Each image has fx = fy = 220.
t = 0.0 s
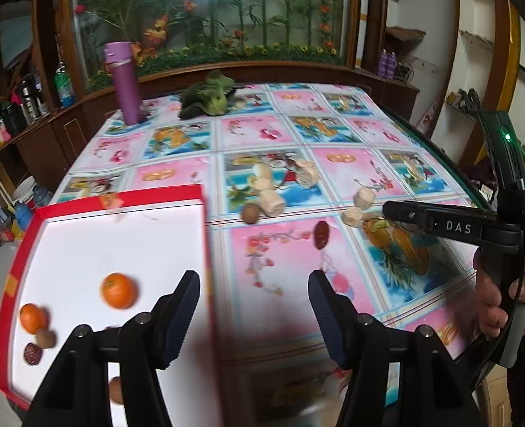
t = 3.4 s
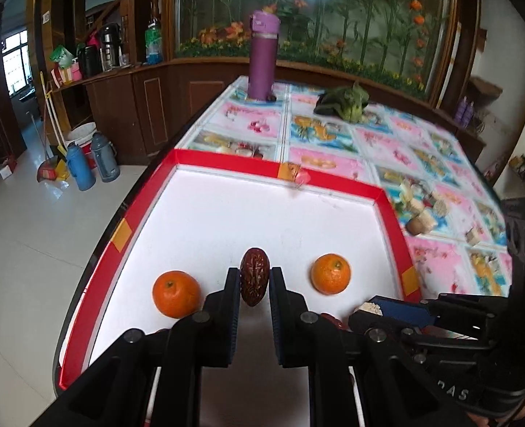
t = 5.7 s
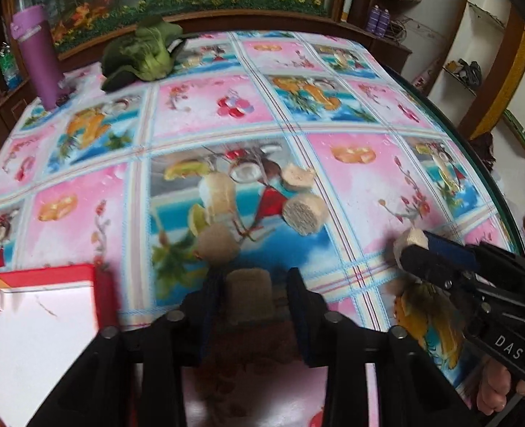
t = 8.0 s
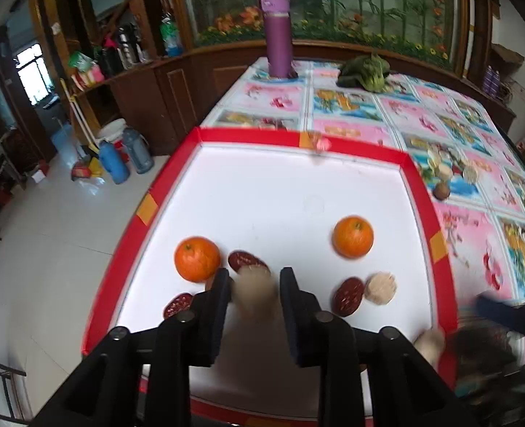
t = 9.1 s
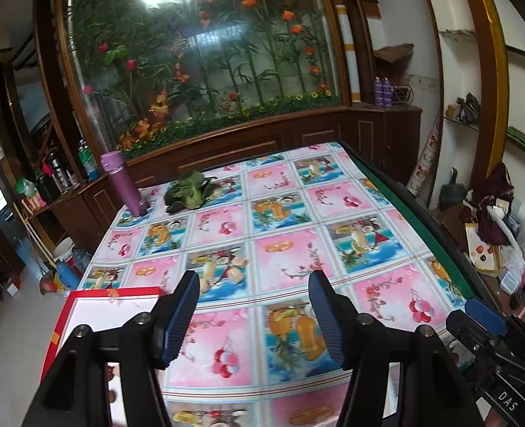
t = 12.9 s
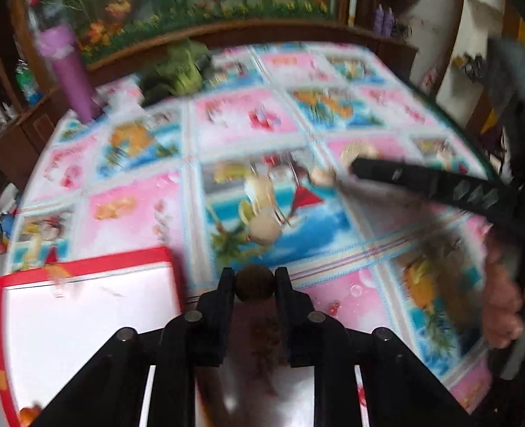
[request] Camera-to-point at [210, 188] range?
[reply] 21.1 cm.
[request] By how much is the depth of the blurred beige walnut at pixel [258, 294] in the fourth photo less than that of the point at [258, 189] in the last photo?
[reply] 8.3 cm.
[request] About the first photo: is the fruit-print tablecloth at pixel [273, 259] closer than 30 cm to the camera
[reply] Yes.
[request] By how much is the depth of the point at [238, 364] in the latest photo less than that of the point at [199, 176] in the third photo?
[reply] 3.9 cm.
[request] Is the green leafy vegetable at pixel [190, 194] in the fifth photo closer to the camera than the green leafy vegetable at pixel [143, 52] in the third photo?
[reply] No.
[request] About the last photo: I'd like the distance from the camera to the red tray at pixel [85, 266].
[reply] 13.7 cm.
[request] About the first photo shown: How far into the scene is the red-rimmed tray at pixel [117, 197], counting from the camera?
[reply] 22.6 cm.
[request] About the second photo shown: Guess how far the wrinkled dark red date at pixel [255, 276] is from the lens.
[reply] 11.8 cm.
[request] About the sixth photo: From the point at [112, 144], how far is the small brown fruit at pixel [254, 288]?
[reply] 29.3 cm.
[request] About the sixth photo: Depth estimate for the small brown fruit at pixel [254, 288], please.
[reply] 11.7 cm.
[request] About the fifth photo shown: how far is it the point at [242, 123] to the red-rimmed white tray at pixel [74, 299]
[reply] 130.2 cm.
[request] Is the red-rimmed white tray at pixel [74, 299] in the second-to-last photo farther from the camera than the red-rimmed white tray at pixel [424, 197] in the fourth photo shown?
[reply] Yes.
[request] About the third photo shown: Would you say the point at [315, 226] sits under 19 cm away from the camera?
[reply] Yes.
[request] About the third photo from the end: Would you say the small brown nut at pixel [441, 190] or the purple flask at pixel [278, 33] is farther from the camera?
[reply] The purple flask.
